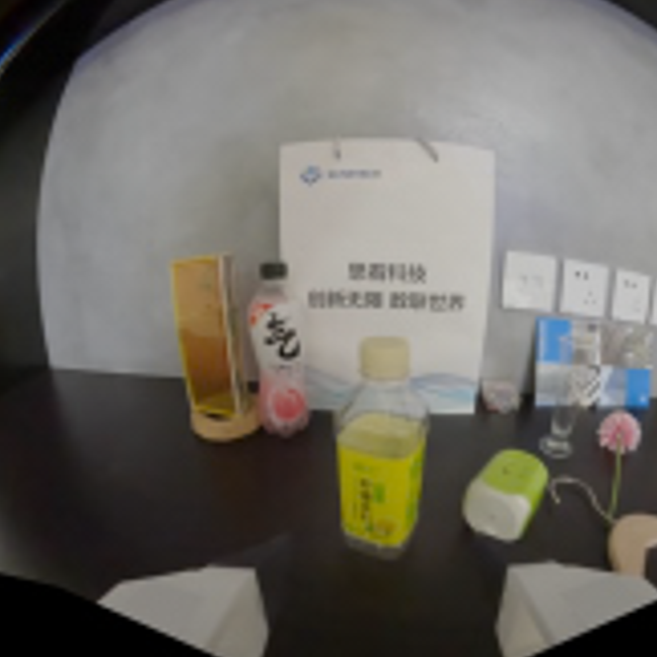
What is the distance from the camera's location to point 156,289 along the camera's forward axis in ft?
1.958

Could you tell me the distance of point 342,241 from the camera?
411mm

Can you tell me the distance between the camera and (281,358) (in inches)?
15.57

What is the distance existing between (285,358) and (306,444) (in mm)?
105

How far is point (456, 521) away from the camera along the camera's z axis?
0.266 meters

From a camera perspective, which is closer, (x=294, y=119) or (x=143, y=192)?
(x=294, y=119)

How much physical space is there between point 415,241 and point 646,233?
16.79 inches

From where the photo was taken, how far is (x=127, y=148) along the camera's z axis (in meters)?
0.546

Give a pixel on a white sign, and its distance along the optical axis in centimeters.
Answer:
(387, 249), 40.6 centimeters

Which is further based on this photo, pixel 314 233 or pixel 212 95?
pixel 212 95

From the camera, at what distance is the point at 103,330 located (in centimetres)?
64.7

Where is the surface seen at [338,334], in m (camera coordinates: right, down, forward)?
(0.012, 0.007, 0.449)

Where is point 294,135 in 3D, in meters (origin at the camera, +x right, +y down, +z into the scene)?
(-0.061, -0.300, 0.490)

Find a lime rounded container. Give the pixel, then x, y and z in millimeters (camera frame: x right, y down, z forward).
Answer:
[504,492], at (134, 125, 226)

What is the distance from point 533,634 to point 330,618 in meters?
0.179

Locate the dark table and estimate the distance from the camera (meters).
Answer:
(103, 472), 0.338 meters

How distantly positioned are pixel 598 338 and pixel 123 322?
0.860m

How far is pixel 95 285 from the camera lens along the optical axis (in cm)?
62.7

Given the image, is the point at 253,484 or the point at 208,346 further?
the point at 208,346

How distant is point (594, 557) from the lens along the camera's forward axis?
0.609 feet
